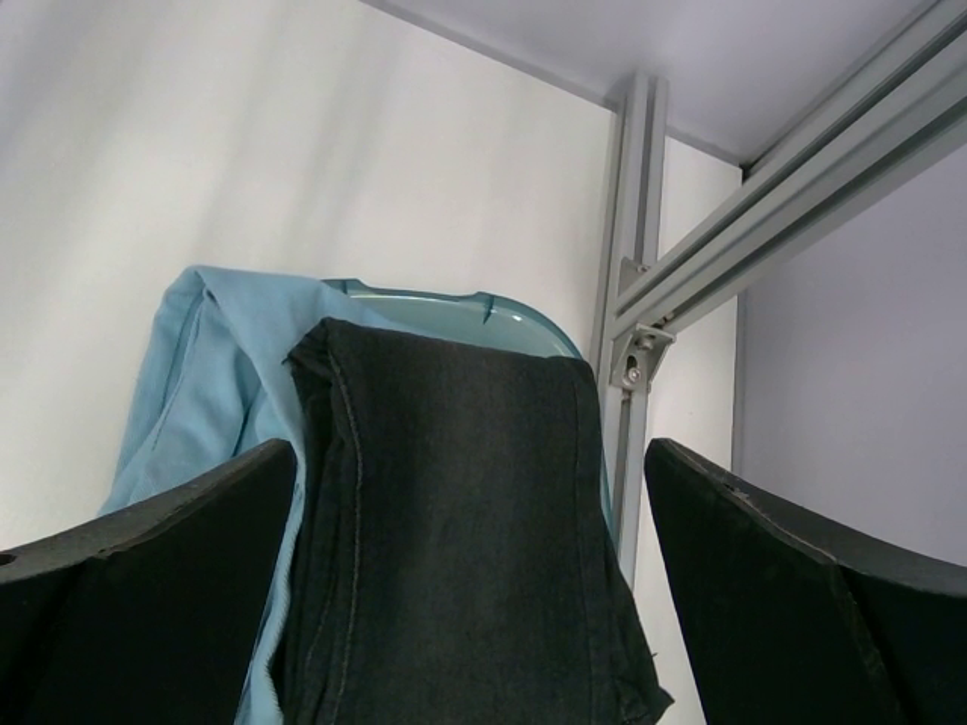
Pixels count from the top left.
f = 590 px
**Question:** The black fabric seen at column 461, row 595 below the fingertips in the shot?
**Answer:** Yes.

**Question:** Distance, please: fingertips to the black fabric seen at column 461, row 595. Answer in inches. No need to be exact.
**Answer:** Roughly 8 in.

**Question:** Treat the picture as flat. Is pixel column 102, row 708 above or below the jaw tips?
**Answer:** Pixel column 102, row 708 appears below the jaw tips in the picture.

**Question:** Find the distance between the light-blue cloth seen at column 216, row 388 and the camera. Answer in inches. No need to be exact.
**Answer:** Maybe 12 in.

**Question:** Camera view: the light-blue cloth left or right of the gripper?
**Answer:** Should be left.

